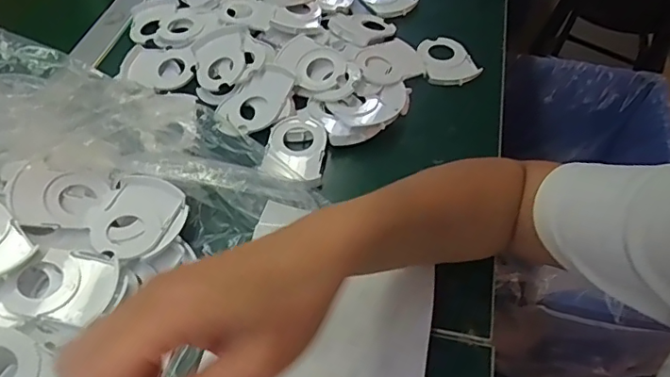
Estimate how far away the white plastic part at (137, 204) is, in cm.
44.2
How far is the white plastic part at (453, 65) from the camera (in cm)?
60.2
